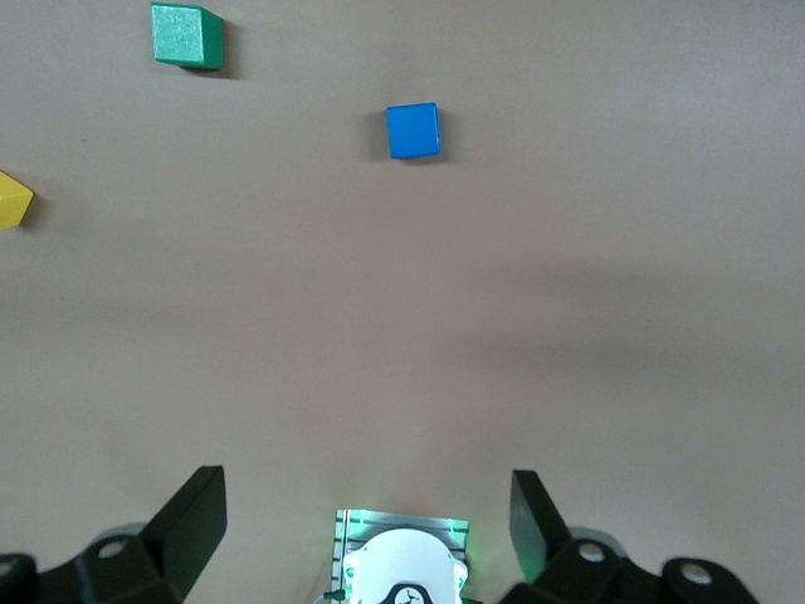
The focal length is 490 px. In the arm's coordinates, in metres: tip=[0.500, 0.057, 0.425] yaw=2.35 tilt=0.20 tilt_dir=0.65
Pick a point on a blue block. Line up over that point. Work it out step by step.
Blue block: pixel (411, 130)
Where the gripper would land: (401, 241)
Offset right in the image ~ 0.014 m
Offset up in the image ~ 0.122 m
Image right, in the arm's axes = (cos(yaw), sin(yaw)) = (cos(2.35), sin(2.35)) = (-0.703, 0.711)
Image up, in the arm's axes = (-sin(yaw), cos(yaw)) = (-0.711, -0.703)
Move = offset right * image right + offset up * image up = 0.014 * (-0.703, 0.711) + 0.122 * (-0.711, -0.703) = (-0.097, -0.076) m
New position = tip + move = (0.500, 0.057) + (-0.097, -0.076) = (0.403, -0.019) m
Length of the move = sqrt((-0.097)**2 + (-0.076)**2) = 0.123 m
Lined up before moving (within 0.02 m)? 0.123 >= 0.02, so no
